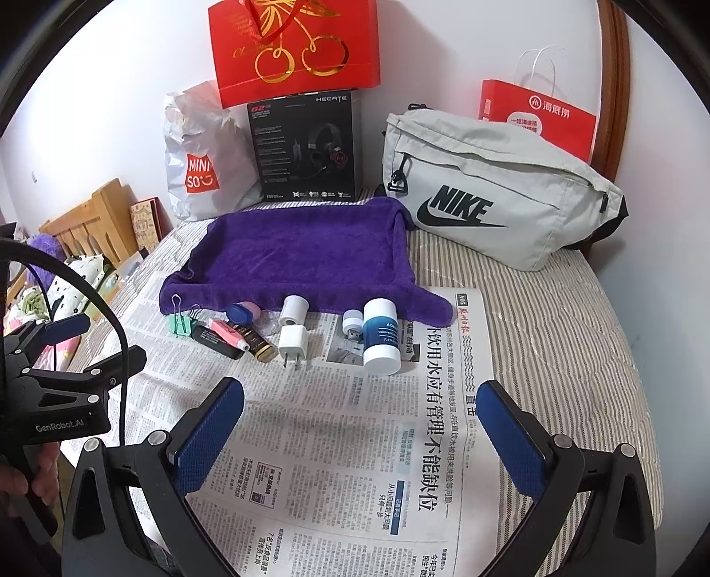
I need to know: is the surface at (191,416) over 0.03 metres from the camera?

Yep.

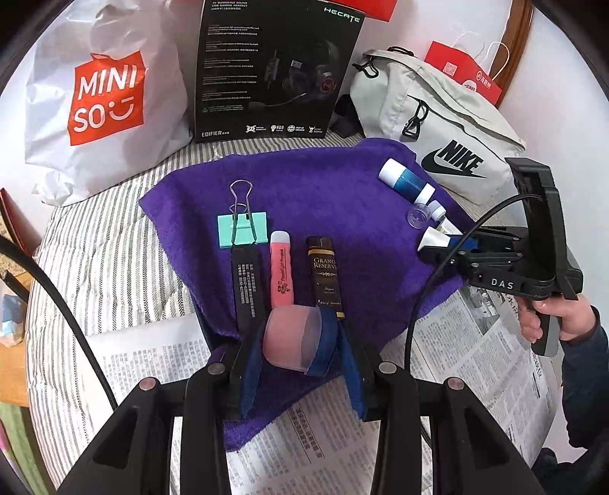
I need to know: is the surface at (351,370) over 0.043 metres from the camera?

Yep.

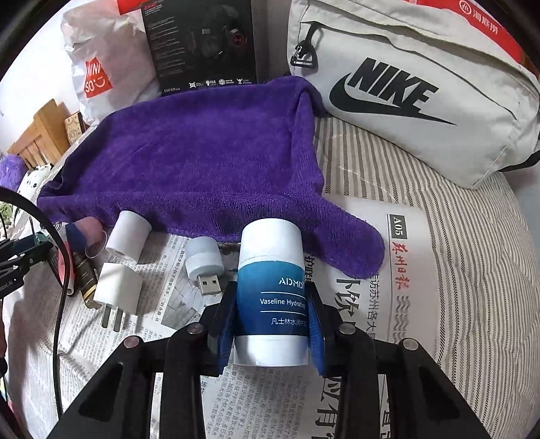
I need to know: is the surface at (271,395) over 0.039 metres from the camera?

Yep.

